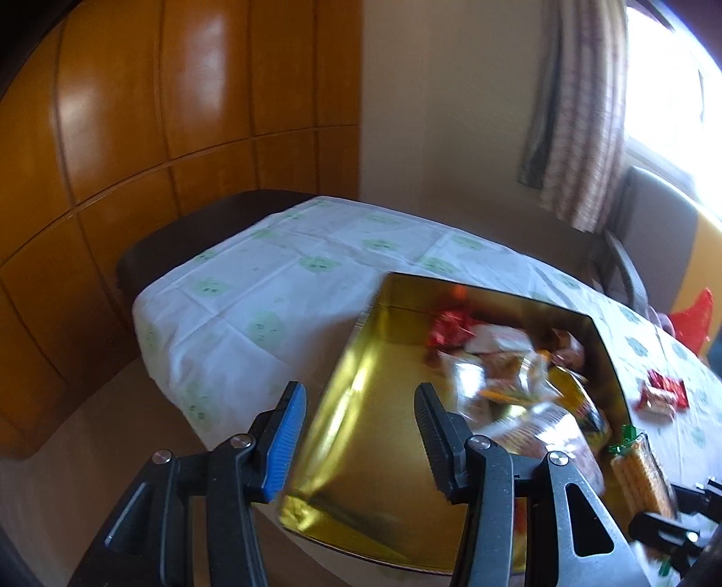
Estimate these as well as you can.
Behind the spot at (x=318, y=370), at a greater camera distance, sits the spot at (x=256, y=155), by 72.8 cm.
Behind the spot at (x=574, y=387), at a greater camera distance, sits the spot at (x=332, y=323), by 12.5 cm.
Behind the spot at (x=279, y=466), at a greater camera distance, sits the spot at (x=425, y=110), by 107.9 cm.
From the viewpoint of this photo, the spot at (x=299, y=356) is 28.6 cm away.
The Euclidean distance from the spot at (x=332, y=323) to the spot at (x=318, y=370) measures 7.1 cm.
